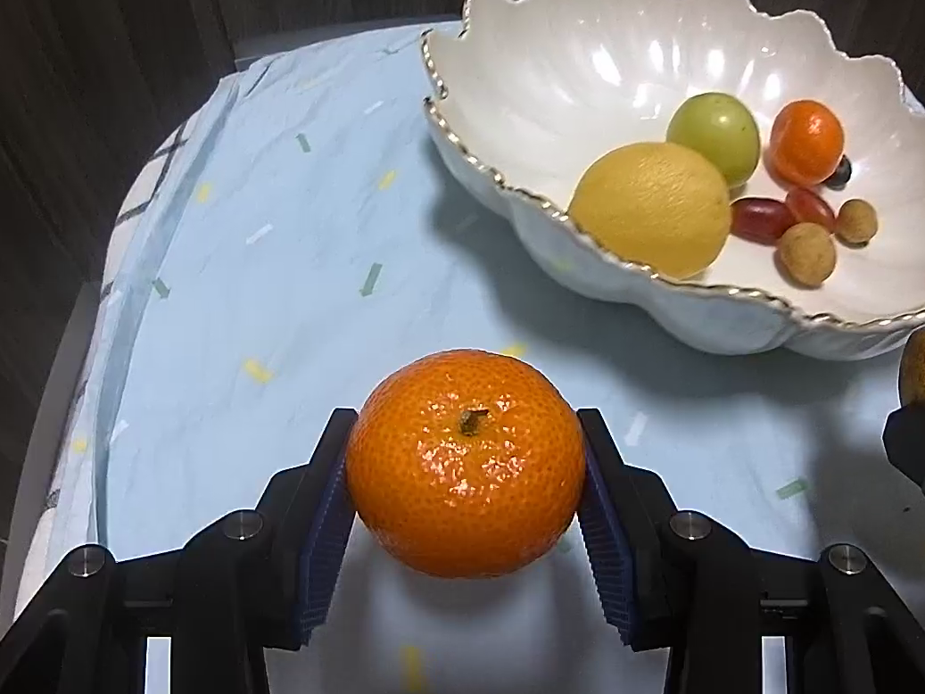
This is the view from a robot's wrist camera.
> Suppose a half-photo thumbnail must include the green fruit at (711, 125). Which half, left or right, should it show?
right
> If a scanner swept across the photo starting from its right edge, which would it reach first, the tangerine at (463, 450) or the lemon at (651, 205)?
the lemon
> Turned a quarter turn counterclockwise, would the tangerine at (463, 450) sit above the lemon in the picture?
no
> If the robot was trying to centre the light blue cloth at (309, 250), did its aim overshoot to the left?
no
